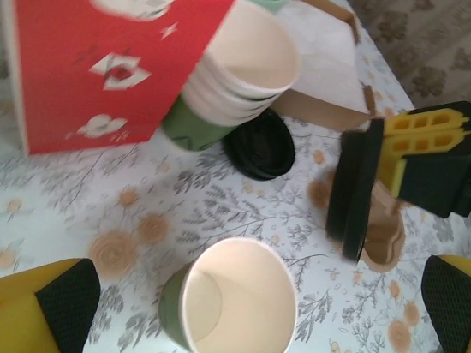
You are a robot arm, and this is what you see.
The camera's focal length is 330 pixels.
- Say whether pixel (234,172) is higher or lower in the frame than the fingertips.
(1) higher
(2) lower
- 1
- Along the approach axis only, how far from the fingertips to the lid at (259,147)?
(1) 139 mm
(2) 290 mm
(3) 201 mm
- 2
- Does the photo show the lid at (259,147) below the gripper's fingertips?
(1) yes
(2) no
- 2
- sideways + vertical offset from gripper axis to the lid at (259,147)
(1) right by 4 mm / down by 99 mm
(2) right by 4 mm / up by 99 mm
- 1
